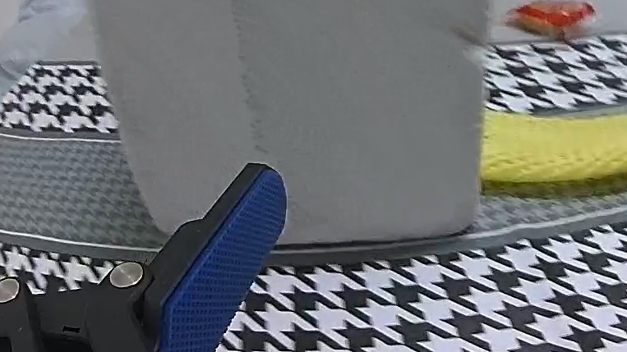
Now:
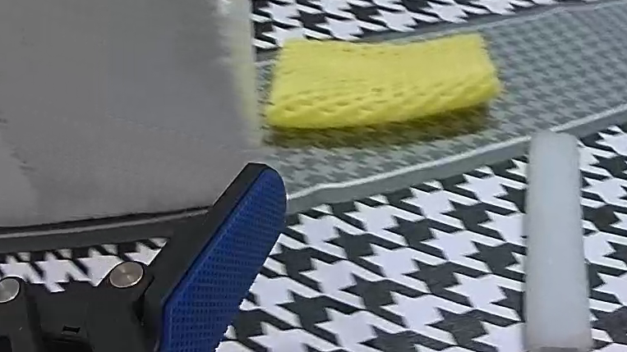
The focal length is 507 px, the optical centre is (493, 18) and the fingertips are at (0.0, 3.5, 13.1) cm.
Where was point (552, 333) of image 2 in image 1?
out of view
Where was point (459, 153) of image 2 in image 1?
[624, 205]
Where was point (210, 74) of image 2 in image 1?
[466, 137]
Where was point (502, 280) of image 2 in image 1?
out of view
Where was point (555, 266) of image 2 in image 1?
out of view
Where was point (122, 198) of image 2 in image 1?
[348, 228]
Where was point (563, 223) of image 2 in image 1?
out of view
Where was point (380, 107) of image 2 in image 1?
[567, 168]
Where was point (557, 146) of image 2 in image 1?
out of view
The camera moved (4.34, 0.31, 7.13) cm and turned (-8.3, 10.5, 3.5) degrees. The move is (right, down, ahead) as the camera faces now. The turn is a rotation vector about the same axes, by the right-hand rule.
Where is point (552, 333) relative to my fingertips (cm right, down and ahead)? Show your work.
Match in image 1: out of view, so can't triangulate
Estimated depth ≈ 13.6 cm
Right of the camera ≈ 1.9 cm
Down from the camera ≈ 9.9 cm
Offset = (right, down, depth) − fingertips = (1.9, 9.9, 13.6) − (0.0, 3.5, 13.1) = (1.9, 6.4, 0.5) cm
Would the fingertips close on that exact spot? no
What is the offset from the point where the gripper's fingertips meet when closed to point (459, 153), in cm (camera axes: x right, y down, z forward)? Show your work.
Match in image 1: (624, 205)
Lens distortion: too large to triangulate
Estimated depth ≈ 22.1 cm
Right of the camera = (x − centre x) × depth / focal length = (459 − 493) × 22.1 / 507 = -1.5 cm
Down from the camera = (y − centre y) × depth / focal length = (153 − 18) × 22.1 / 507 = 5.9 cm
Offset = (right, down, depth) − fingertips = (-1.5, 5.9, 22.1) − (0.0, 3.5, 13.1) = (-1.5, 2.4, 9.0) cm
Would the fingertips close on that exact spot? no
